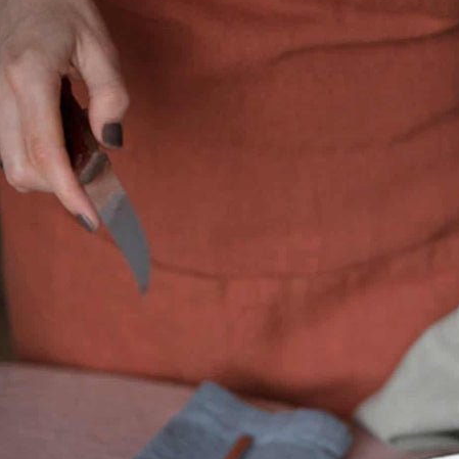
The estimated width of the knife is 2.1cm.
The knife sits 111.4cm from the camera.
